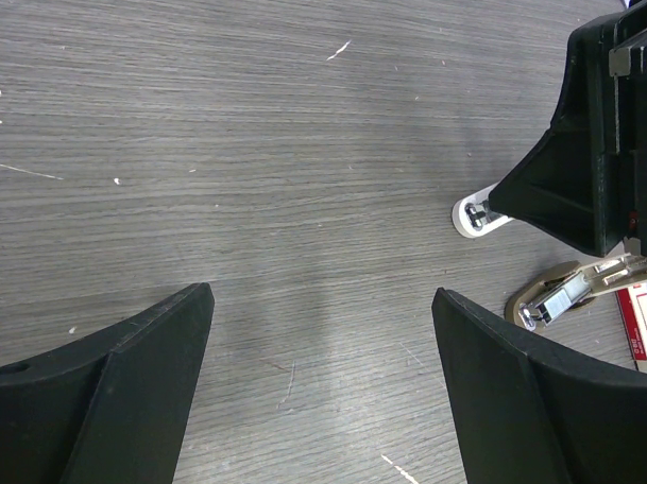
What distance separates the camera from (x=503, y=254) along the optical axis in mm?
286

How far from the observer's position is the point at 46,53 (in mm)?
205

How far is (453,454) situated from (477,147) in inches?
8.05

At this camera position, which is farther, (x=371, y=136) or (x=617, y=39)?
(x=371, y=136)

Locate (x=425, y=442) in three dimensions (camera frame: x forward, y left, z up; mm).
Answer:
(237, -59, -115)

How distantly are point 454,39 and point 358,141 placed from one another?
127 millimetres

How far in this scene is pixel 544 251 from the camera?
0.301 metres

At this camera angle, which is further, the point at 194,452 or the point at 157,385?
the point at 194,452

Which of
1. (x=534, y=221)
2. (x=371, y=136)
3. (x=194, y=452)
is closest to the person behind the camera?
(x=194, y=452)

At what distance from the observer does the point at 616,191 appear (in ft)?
0.572

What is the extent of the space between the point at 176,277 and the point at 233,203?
49 mm

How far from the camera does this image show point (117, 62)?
21.6cm

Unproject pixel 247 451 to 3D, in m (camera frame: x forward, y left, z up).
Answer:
(0.201, 0.037, -0.103)

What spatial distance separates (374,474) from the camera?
22.2cm

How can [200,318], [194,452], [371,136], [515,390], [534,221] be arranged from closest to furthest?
[515,390] → [200,318] → [194,452] → [534,221] → [371,136]

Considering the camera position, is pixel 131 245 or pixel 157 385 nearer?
pixel 157 385

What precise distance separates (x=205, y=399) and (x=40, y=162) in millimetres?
136

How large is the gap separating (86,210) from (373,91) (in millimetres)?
184

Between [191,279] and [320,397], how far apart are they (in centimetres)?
9.1

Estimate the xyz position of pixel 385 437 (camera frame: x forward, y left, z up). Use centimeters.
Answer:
(22.8, -3.4, -10.9)

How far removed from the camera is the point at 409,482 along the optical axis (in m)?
0.228

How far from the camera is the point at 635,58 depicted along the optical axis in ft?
0.440

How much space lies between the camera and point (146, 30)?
225 millimetres
